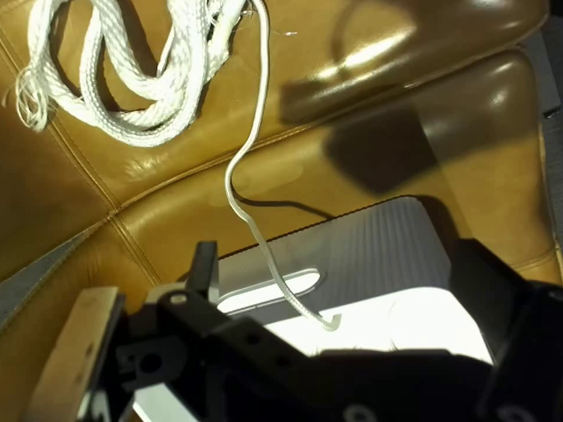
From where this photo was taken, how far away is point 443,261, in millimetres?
306mm
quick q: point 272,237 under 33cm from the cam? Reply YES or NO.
NO
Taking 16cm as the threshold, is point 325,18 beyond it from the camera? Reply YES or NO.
YES
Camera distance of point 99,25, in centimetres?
36.3cm
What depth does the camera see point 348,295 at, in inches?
11.5in
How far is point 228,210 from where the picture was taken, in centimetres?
43.3cm
